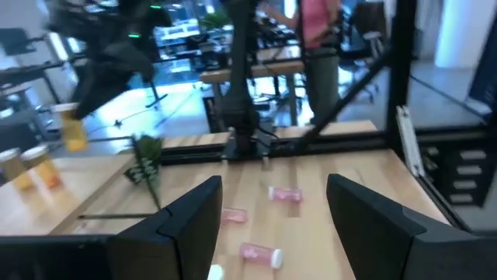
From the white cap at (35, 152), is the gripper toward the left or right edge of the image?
right
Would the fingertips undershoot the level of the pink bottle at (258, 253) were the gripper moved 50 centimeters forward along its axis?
no
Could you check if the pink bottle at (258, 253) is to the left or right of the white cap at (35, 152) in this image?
right
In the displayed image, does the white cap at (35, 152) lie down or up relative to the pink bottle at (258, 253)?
up
